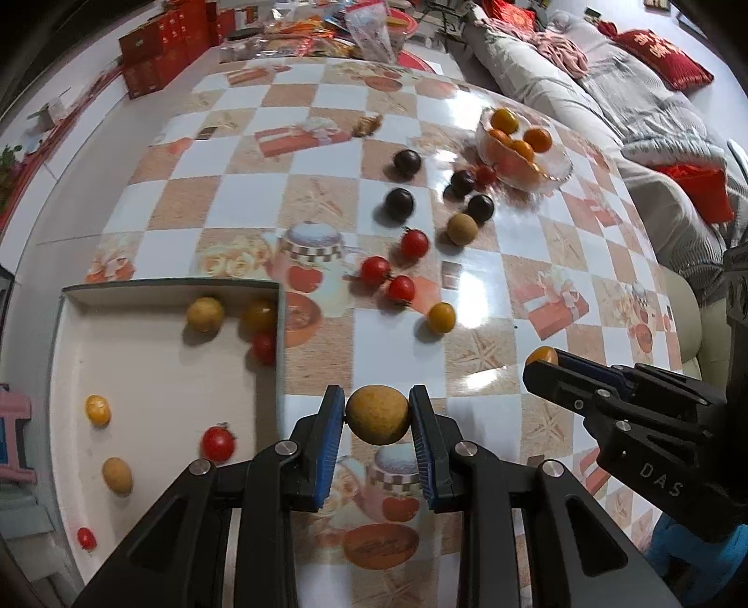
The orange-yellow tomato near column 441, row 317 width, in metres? ~0.021 m.
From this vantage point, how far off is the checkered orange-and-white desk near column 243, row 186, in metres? ~0.222 m.
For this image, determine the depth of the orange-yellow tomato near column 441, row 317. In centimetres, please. ~19.5 cm.
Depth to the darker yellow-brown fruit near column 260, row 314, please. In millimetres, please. ~171 mm.
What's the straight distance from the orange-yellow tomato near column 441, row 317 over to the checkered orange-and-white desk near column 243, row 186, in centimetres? ~20.5 cm.
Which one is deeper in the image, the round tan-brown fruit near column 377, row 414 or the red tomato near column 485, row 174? The red tomato.
